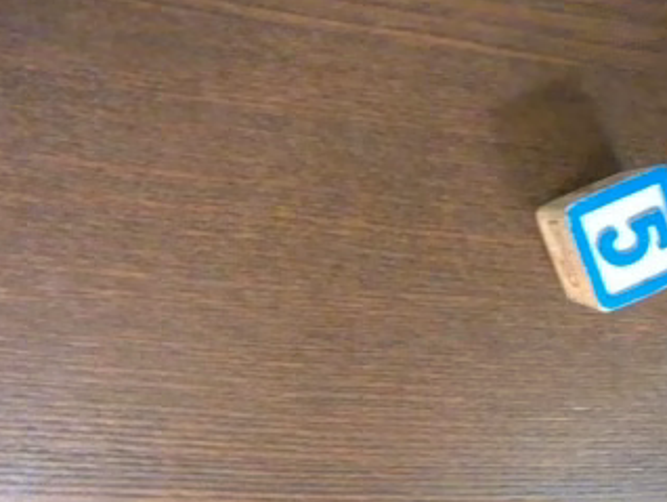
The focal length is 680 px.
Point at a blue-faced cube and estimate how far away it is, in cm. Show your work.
Position in the image: (619, 232)
Edges: (600, 184), (645, 297)
Apparent size = √((645 - 600)² + (297 - 184)²) = 122 px
Real size ≈ 3.2 cm
Distance from the camera = focal length × real size / apparent size = 680 × 3.2 / 122 = 17.8 cm
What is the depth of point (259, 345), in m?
0.201
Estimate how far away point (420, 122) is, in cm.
19.7
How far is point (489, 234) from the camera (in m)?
0.203
